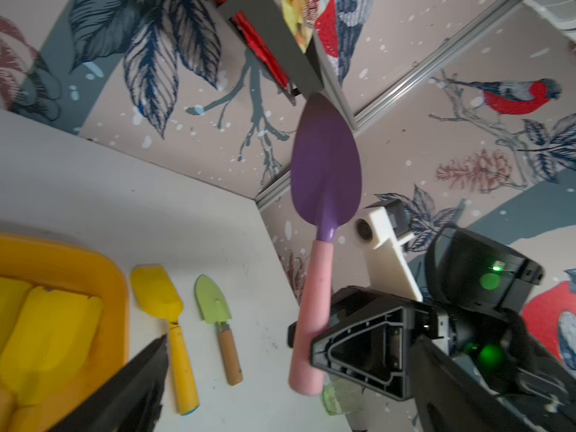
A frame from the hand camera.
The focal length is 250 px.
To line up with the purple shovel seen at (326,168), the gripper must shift right.
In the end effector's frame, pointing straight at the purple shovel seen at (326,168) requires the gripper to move up.
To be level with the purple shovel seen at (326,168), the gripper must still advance 10.7 cm.
